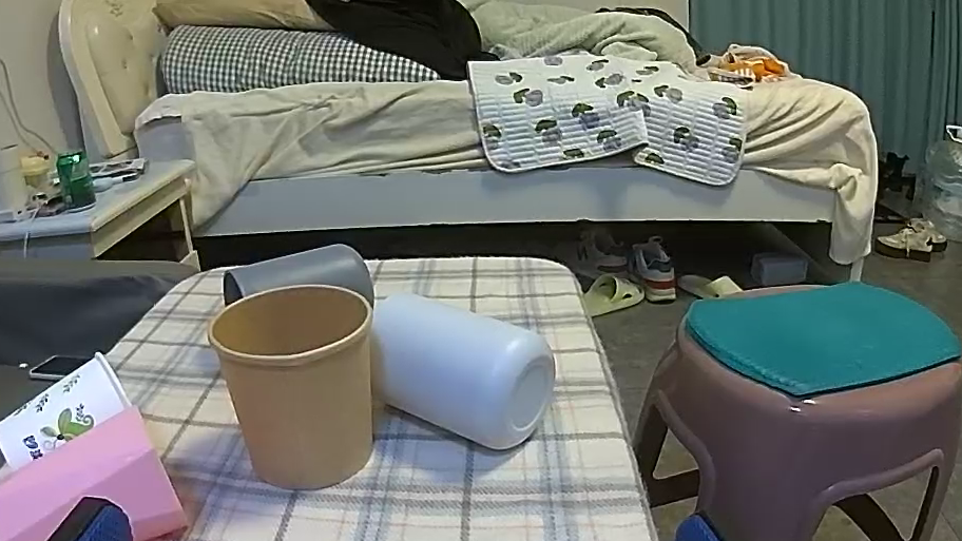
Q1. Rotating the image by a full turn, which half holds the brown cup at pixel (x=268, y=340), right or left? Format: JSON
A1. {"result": "left"}

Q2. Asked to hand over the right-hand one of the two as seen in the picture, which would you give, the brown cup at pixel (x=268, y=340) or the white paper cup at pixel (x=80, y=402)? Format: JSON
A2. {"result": "the brown cup"}

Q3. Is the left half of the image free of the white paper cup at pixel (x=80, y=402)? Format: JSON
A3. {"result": "no"}

